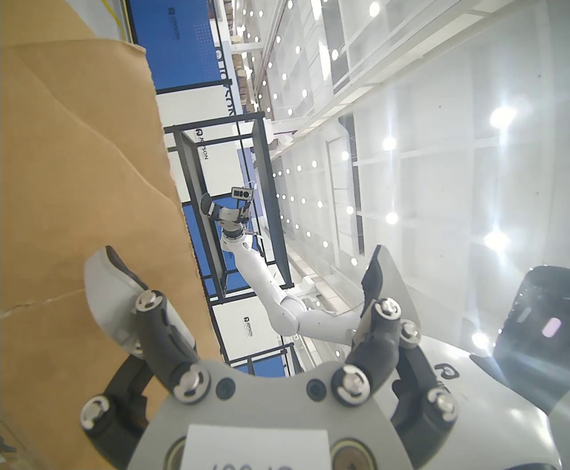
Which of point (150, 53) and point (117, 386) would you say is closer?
point (117, 386)

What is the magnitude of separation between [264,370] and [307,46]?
6298mm

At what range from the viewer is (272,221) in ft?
3.424

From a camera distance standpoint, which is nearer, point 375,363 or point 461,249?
point 375,363

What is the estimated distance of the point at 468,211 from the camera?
337.9 cm

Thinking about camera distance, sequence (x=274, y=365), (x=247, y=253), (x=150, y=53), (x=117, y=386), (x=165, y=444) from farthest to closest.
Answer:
1. (x=274, y=365)
2. (x=150, y=53)
3. (x=247, y=253)
4. (x=117, y=386)
5. (x=165, y=444)

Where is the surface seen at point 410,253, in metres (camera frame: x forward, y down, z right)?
(4.749, 0.340, 3.130)

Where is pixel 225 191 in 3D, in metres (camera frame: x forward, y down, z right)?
(3.029, -0.678, -0.658)

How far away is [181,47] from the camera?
2.495 meters

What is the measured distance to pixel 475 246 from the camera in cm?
331.4

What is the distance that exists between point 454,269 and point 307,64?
516.4cm

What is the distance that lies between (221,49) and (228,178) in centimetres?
158.5

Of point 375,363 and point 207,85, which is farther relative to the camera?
point 207,85

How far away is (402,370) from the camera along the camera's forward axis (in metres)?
0.078

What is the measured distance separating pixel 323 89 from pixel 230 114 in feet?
10.480

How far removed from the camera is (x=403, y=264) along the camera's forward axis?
4979 mm

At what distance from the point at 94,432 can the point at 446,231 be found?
16.240 ft

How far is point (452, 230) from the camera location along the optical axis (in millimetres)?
3674

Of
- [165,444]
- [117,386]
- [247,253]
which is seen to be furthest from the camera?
[247,253]

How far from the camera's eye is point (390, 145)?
185.26 inches

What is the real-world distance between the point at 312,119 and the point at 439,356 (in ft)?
19.107

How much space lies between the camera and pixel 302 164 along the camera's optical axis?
636.9 cm

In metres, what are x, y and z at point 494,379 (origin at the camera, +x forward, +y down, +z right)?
(0.308, 0.228, 0.361)
